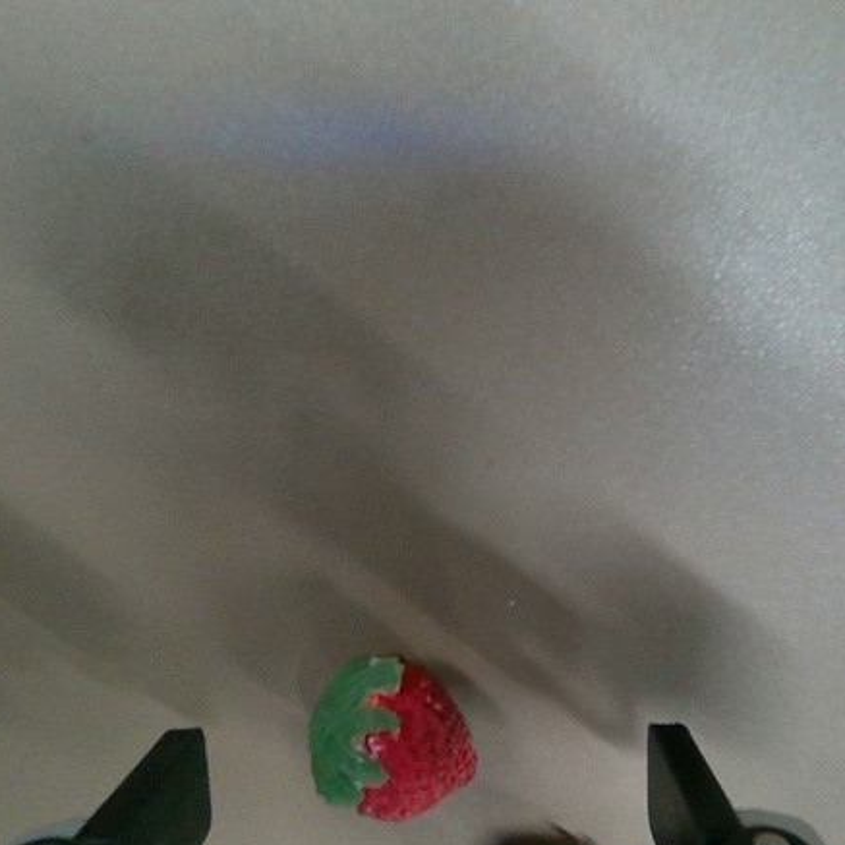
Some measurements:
Q1. Can the hand, opened 1 cm, get around the strawberry at (x=389, y=735)?
A) No
B) Yes
A1. A)

Q2. depth from camera for the strawberry at (x=389, y=735)
A) 7 cm
B) 15 cm
A2. B)

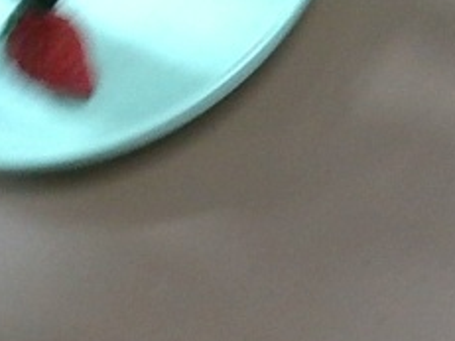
Q3. Can the hand, opened 4.6 cm, get around the small red strawberry at (x=46, y=48)?
A) No
B) Yes
A3. B)

Q4. depth from camera for the small red strawberry at (x=46, y=48)
A) 26 cm
B) 42 cm
C) 68 cm
A4. A)

